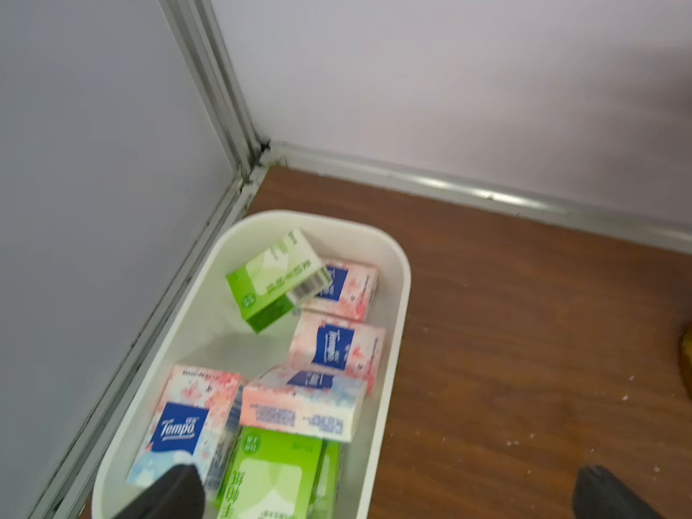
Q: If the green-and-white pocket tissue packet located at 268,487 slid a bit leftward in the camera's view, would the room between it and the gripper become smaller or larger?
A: larger
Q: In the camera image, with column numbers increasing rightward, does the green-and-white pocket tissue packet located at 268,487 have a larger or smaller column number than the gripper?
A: smaller
